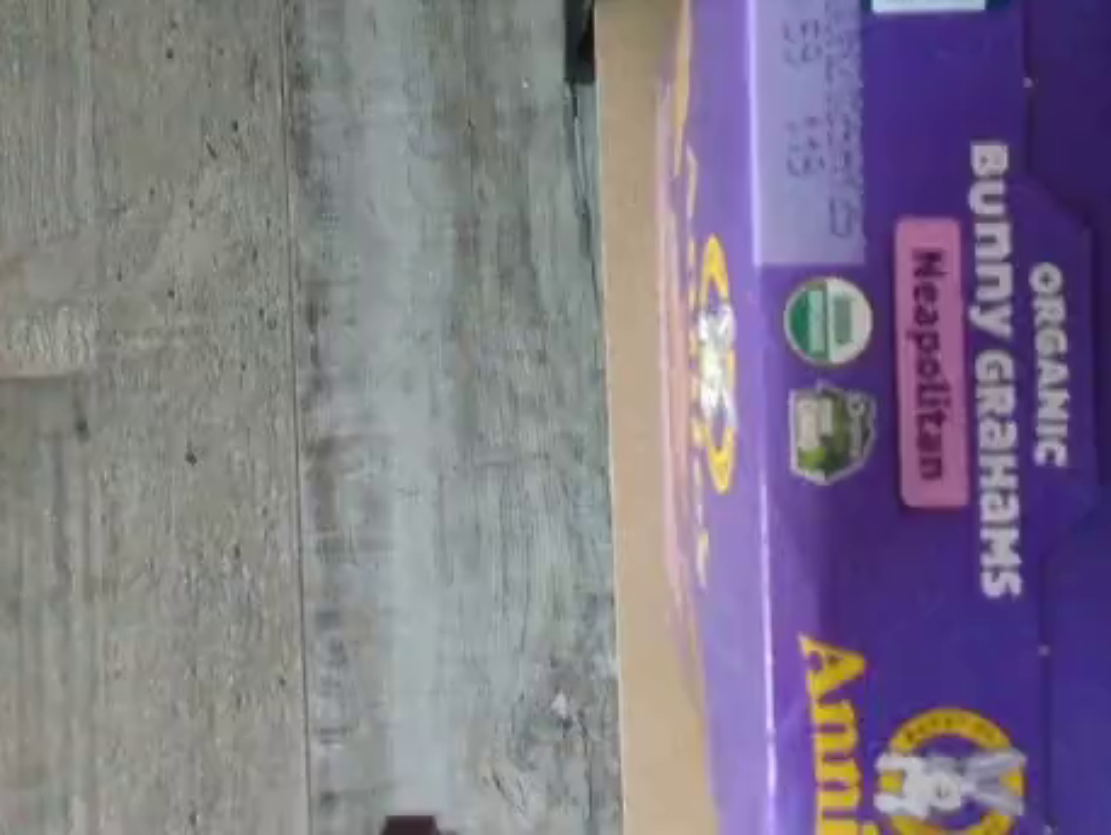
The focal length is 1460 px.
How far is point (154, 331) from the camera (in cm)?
43.1
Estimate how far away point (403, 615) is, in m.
0.428
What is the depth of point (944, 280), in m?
0.161
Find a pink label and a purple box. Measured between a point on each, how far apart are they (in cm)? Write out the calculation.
Pink label: at (930, 294), depth: about 16.1 cm
Purple box: at (908, 129), depth: about 16.2 cm
Gap across the image: about 1.8 cm
Depth gap = 16.2 - 16.1 = 0.1 cm
Total distance = sqrt(gap across the image^2 + depth gap^2) = sqrt(1.8^2 + 0.1^2) = 1.8 cm
